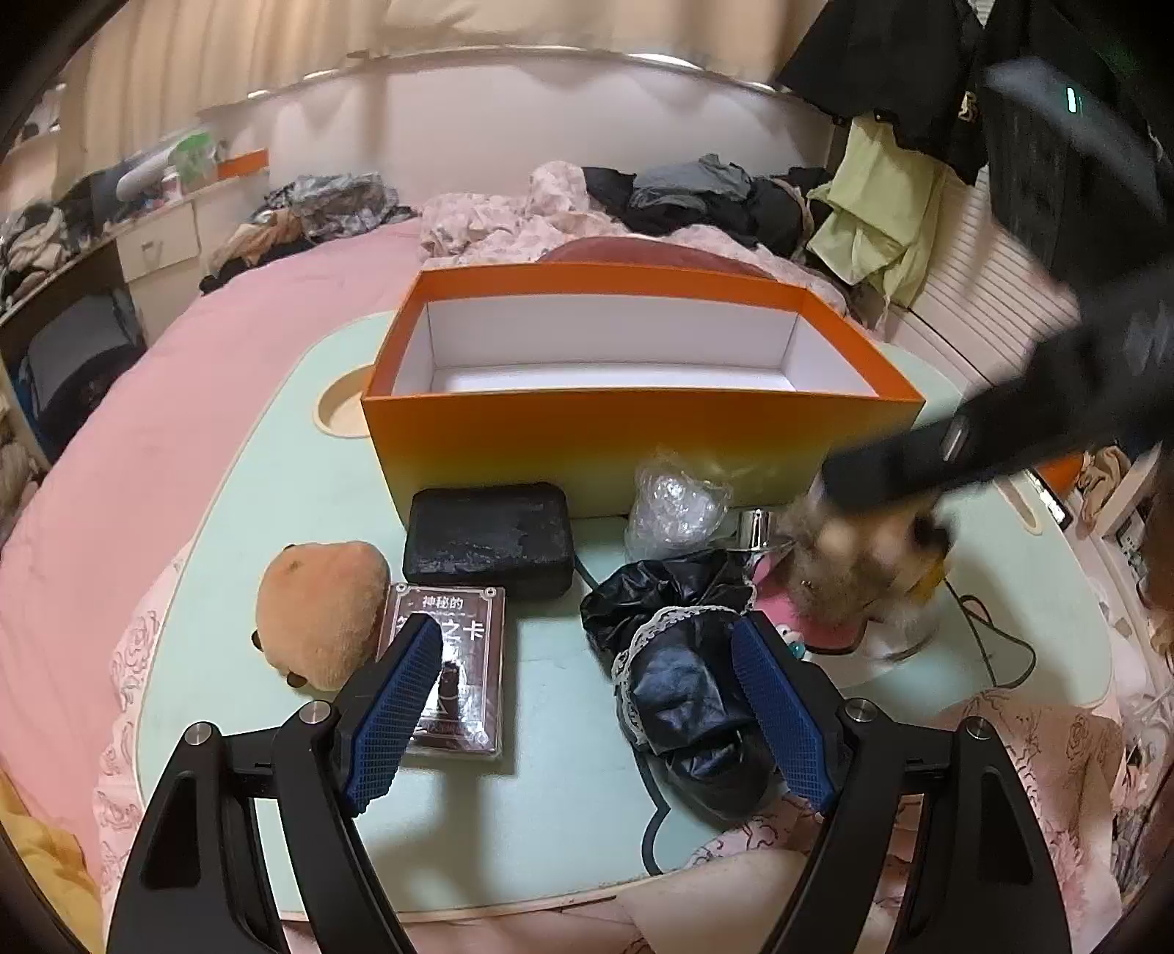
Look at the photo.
Tap the tan round plush toy at pixel (323, 594) on its side nearest the black textured block at pixel (507, 538). Does it scoot left or right as the camera sees it? -> left
Suppose the tan round plush toy at pixel (323, 594) is dragged straight away from the black textured block at pixel (507, 538). Which way does it move in the camera's view, left or right? -> left
